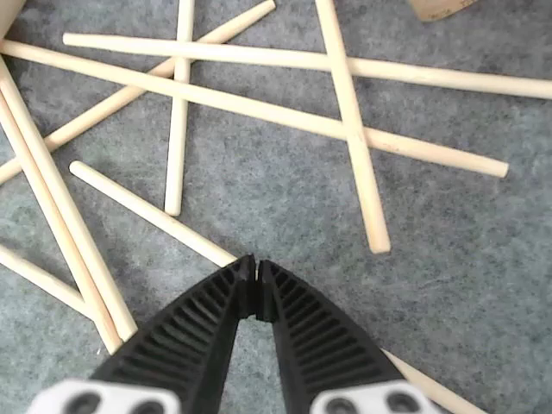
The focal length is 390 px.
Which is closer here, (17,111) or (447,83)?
(447,83)

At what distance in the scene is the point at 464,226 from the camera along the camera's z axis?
5.18 inches

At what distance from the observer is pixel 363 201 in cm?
13.3

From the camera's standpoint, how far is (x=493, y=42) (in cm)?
13.6

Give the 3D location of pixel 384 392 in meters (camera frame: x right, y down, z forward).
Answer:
(0.019, 0.036, 0.075)

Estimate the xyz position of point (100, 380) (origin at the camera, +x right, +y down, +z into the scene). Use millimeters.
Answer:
(-37, 35, 78)

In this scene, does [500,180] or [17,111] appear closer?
[500,180]

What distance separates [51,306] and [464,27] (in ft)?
0.60

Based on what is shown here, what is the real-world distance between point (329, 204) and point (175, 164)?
0.06 metres

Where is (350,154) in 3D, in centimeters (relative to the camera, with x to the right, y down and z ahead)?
(2.4, -1.9, 13.9)

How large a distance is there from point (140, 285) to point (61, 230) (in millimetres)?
36

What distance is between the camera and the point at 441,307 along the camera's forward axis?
0.13 meters

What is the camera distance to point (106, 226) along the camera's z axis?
0.485ft

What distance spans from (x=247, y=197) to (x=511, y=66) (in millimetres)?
103

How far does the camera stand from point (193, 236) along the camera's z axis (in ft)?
0.45

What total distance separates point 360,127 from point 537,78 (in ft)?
0.20

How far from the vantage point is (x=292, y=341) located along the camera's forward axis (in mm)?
94

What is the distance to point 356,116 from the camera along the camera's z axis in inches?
5.37

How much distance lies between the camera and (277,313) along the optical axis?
106mm

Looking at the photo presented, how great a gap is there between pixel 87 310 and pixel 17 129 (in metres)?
0.08
